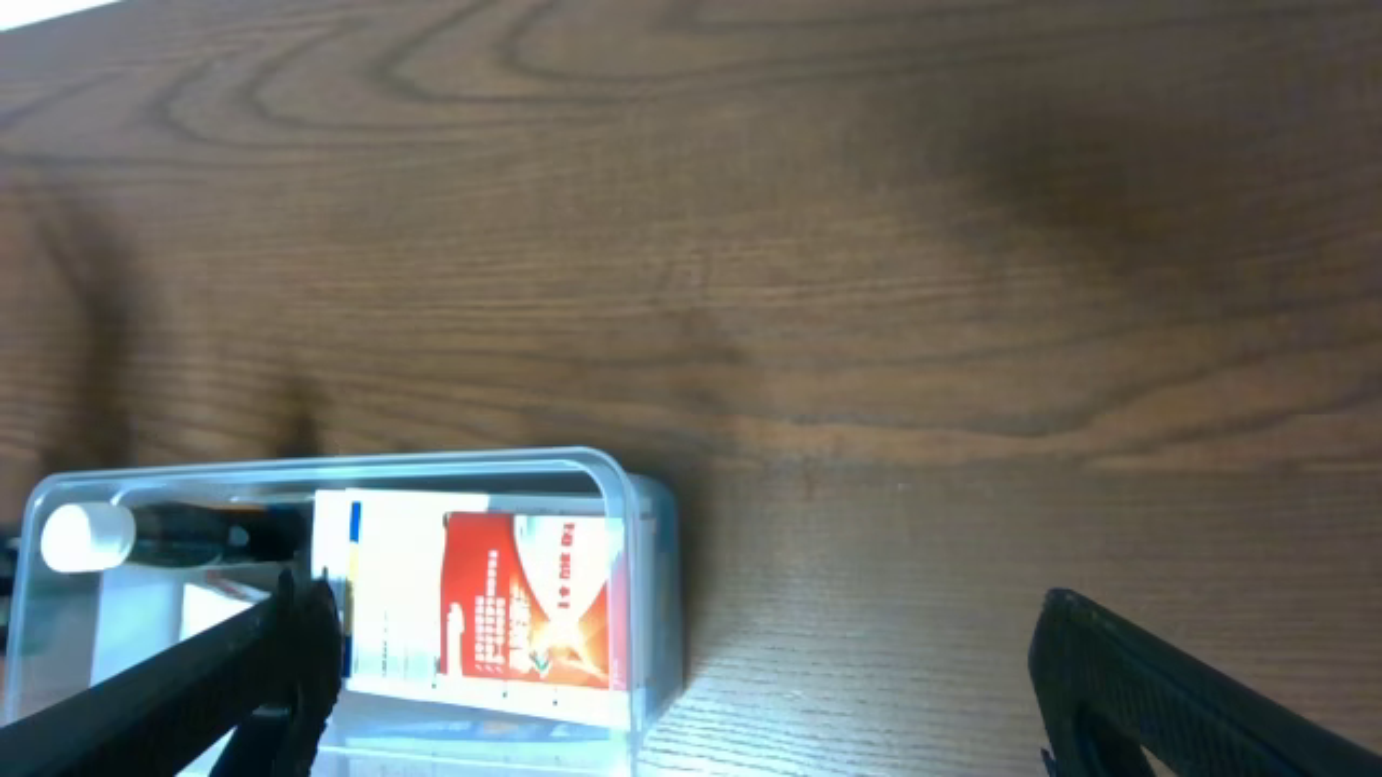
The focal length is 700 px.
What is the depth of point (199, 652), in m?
0.072
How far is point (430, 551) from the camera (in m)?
0.309
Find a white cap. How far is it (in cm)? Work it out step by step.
Position in the image: (89, 529)
Opposite edges: (88, 503), (88, 570)
Size in pixels = 570 − 503 = 67 px
Actual size ≈ 3.0 cm
Distance from the camera = focal length × actual size / size in pixels = 700 × 3.0 / 67 = 31.3 cm
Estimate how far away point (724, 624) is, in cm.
32.8
